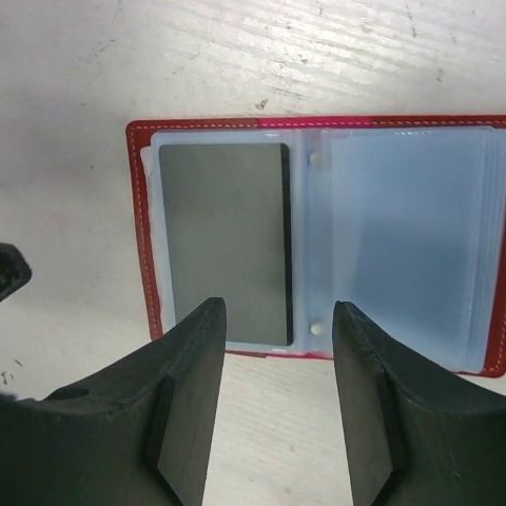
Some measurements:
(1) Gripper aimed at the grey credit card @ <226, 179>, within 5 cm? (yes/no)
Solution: Yes.
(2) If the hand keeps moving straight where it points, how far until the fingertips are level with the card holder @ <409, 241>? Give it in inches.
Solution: 1.4
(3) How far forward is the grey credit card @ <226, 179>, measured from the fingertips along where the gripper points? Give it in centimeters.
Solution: 6.0
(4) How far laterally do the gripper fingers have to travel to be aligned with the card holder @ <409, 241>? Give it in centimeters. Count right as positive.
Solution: 5.1
